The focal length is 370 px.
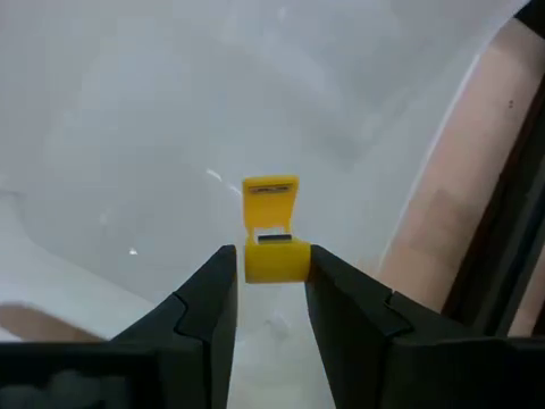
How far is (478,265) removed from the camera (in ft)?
0.615

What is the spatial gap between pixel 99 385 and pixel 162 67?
0.483ft

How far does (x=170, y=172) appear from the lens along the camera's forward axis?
15.5 centimetres

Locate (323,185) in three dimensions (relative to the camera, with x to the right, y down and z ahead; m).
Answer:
(0.023, -0.009, 0.172)

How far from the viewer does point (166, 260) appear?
15.3 centimetres

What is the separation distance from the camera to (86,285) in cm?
14.3

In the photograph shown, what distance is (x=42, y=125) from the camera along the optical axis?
0.141 metres

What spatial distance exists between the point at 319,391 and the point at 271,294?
0.047m

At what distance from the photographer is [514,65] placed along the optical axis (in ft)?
0.683

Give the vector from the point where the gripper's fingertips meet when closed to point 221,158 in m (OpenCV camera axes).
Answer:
(-0.024, -0.039, 0.052)

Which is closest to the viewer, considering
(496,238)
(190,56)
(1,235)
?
(1,235)

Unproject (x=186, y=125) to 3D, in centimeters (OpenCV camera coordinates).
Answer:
(-3.7, -3.4, 15.7)

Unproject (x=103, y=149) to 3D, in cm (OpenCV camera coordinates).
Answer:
(-7.0, -2.3, 14.7)

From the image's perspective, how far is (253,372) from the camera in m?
0.157

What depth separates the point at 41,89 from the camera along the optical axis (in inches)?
5.46

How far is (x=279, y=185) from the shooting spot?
0.316 feet

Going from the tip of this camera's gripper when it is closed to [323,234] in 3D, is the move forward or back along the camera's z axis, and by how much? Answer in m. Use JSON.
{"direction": "forward", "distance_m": 0.063}

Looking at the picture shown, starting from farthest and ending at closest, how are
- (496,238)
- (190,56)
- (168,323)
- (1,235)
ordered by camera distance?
(496,238) > (190,56) > (1,235) > (168,323)

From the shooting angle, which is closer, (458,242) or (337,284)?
(337,284)

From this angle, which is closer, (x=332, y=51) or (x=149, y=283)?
(x=149, y=283)

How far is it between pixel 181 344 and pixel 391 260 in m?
0.147

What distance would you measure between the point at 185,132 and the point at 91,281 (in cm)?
7.3

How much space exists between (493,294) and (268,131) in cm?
12.5

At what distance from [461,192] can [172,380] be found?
0.631ft

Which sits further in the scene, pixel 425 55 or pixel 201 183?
pixel 425 55

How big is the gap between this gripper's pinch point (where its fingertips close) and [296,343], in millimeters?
69

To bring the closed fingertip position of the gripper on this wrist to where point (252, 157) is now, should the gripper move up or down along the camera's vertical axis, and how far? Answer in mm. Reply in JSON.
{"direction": "up", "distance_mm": 39}
